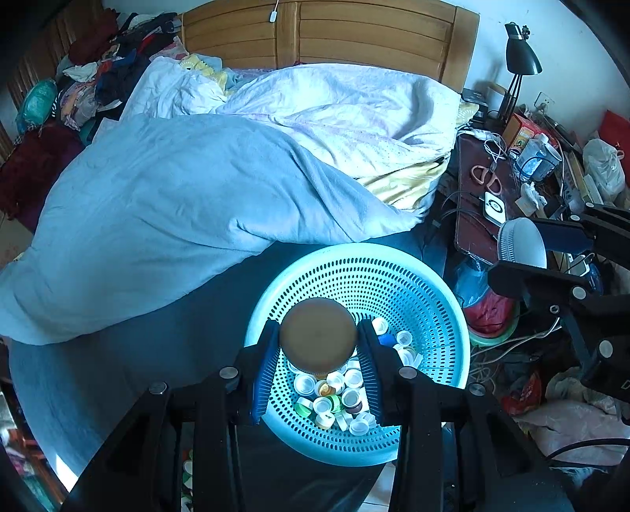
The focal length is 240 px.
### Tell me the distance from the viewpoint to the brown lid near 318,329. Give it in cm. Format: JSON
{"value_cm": 11}

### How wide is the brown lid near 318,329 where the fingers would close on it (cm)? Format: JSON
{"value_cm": 3}

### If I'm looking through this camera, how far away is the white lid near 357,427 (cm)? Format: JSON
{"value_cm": 33}

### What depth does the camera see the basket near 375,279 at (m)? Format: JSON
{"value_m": 0.44}

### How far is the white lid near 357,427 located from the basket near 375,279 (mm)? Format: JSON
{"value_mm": 268}

